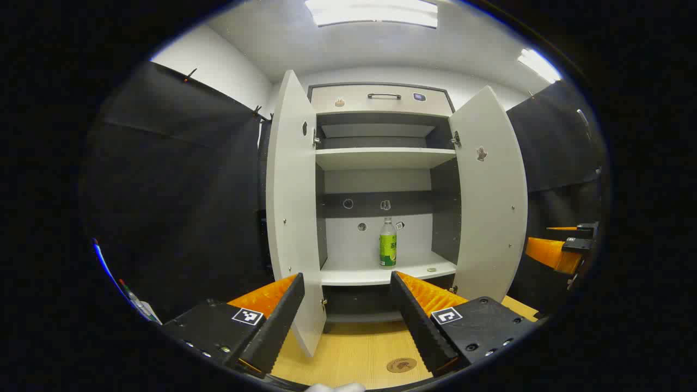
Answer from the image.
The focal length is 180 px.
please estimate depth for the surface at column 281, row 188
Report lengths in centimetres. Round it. approx. 26 cm
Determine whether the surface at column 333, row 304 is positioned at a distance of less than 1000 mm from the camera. yes
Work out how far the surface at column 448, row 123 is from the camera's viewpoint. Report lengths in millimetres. approx. 523 mm
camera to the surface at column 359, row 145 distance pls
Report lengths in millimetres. approx. 799 mm
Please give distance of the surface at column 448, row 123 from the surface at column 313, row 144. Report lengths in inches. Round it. approx. 19 in
